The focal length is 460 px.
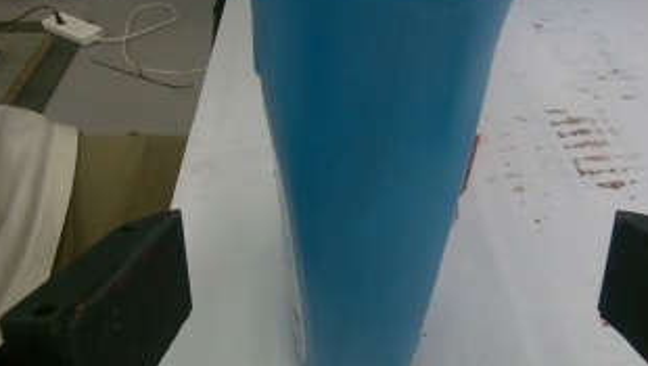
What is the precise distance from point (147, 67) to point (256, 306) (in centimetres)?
143.5

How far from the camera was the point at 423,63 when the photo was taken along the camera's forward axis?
67 millimetres

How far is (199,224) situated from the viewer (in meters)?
0.225

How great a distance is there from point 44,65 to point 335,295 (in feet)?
5.406

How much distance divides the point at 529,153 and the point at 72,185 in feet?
1.029

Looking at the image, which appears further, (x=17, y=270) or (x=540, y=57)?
(x=540, y=57)

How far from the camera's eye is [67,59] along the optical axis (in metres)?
1.489

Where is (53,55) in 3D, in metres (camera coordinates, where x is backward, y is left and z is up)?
(-1.499, 0.853, 0.402)

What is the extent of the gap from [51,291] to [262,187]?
17.9 centimetres

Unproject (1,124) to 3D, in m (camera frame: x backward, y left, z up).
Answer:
(-0.353, 0.239, 0.043)

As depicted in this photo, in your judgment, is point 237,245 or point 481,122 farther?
point 481,122

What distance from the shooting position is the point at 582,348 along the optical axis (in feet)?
0.578

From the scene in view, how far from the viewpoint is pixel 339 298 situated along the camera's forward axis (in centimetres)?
11.3

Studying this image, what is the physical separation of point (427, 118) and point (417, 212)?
0.023m

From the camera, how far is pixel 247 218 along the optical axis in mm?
227

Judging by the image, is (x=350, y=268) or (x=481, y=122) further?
(x=481, y=122)

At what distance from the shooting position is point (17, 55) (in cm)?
146.8

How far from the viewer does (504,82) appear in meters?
0.309

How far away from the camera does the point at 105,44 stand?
5.122ft

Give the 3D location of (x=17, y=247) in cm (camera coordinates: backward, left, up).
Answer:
(-28.9, 18.8, -4.0)

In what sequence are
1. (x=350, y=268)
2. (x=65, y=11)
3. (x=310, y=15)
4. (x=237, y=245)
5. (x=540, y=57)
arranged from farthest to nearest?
(x=65, y=11) > (x=540, y=57) > (x=237, y=245) > (x=350, y=268) > (x=310, y=15)

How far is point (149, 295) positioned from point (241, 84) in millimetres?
247

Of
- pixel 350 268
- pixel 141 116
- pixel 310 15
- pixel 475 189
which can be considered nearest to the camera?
pixel 310 15
